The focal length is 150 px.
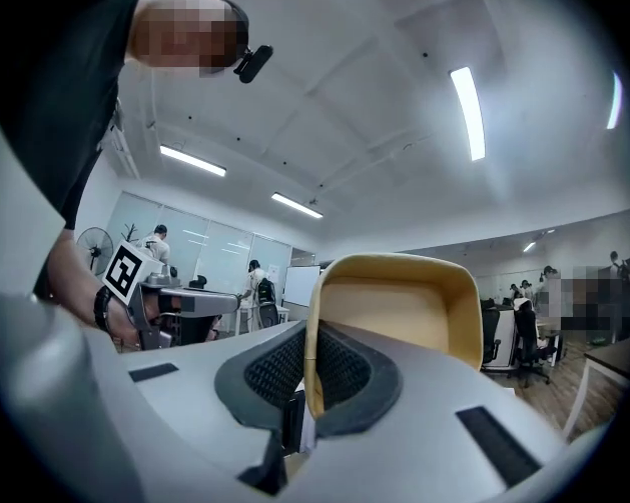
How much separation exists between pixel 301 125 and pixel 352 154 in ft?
3.613

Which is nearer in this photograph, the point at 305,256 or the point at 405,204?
the point at 405,204

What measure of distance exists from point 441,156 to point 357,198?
2.201m

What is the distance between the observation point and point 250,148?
2.677m

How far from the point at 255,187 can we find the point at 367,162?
284.3 cm

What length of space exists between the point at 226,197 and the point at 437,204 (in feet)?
15.911

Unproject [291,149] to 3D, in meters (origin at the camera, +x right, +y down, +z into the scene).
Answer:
(-0.462, -2.051, 2.688)

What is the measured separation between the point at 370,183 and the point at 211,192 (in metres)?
3.854

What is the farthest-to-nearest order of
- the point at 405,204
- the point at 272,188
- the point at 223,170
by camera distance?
1. the point at 272,188
2. the point at 405,204
3. the point at 223,170

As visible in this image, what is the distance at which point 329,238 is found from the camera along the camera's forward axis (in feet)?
15.465

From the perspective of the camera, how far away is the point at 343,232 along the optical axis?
14.297 ft

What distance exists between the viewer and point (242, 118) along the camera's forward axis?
6.598 ft

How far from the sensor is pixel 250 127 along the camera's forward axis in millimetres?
2202

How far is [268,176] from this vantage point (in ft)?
10.984

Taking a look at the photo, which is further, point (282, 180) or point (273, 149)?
point (282, 180)

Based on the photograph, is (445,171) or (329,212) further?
(329,212)

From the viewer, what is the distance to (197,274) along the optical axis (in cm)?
291.7

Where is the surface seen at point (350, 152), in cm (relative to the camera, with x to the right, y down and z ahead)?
(68.5, -193.3, 260.9)

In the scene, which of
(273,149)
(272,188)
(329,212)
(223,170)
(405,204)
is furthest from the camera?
(329,212)

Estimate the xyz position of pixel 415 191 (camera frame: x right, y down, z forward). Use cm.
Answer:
(227.9, -136.2, 295.5)

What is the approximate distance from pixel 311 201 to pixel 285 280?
2144 mm

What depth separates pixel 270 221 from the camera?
4118mm

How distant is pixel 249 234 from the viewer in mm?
3767
